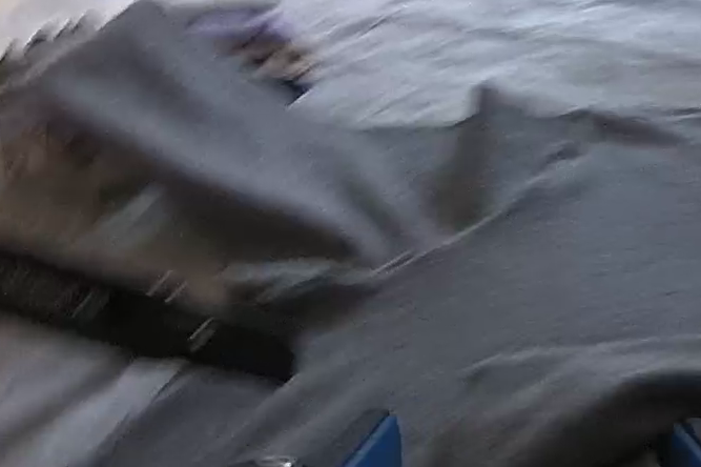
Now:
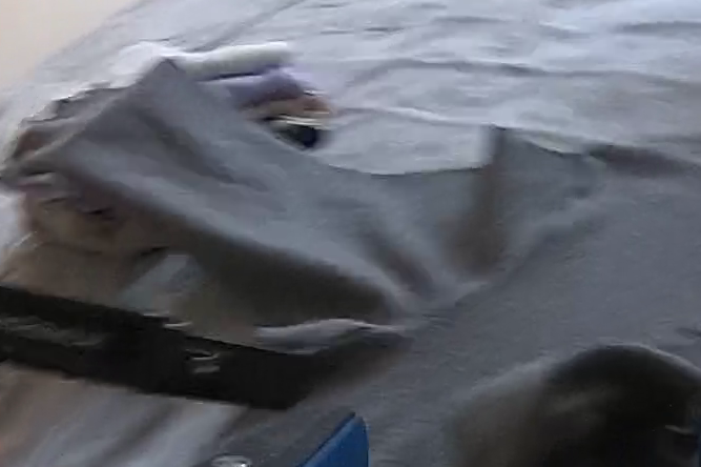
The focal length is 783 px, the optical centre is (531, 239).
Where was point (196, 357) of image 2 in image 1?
moved
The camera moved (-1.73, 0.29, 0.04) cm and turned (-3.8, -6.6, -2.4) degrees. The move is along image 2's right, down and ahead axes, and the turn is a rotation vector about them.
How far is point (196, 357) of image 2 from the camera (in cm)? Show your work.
In image 1: it moved, so can't triangulate
Depth: about 19.9 cm
